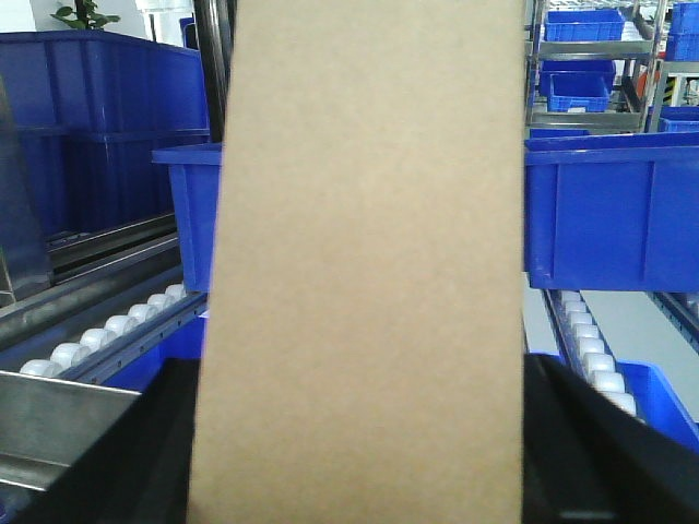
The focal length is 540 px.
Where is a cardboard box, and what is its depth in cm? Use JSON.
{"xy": [366, 250], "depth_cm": 8.2}
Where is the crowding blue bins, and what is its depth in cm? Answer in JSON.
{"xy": [612, 218], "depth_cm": 62.6}
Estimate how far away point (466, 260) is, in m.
0.082
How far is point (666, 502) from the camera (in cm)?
6.3
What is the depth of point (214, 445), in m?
0.080
